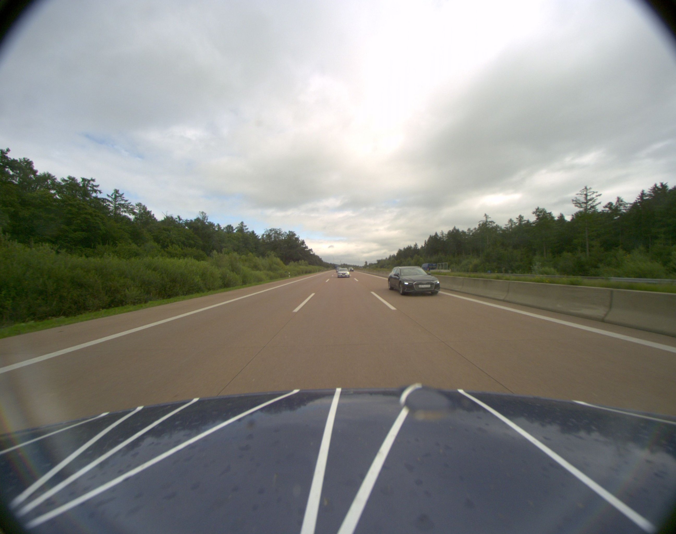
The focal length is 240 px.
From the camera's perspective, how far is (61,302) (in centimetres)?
1079

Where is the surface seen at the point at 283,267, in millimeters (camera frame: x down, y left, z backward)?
(-652, 14754, -62717)

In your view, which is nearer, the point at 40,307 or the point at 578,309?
the point at 578,309

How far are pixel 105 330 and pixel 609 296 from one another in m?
13.7

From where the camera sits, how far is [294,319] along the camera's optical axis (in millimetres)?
7910

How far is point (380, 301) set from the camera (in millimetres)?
11401

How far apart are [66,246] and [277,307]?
82.5 meters

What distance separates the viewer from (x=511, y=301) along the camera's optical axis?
8968mm

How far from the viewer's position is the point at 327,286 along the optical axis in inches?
804

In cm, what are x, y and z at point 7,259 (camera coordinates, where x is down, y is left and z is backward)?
(-48, 1561, -1115)

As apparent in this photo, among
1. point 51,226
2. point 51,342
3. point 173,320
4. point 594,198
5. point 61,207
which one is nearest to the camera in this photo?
point 51,342

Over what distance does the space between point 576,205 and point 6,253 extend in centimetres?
11350

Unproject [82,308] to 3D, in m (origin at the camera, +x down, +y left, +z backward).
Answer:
(1.89, 12.40, -11.45)

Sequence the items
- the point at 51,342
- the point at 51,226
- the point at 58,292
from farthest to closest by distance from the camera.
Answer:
the point at 51,226 > the point at 58,292 > the point at 51,342

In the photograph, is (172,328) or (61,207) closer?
(172,328)

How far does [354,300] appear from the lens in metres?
11.5

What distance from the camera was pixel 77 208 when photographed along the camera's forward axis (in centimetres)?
5599

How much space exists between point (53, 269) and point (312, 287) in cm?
1375

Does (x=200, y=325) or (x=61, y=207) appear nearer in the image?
(x=200, y=325)

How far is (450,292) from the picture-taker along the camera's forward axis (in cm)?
1389

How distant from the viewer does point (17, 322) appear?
9.33 m

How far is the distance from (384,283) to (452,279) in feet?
15.2

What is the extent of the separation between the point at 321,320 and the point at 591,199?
337 ft
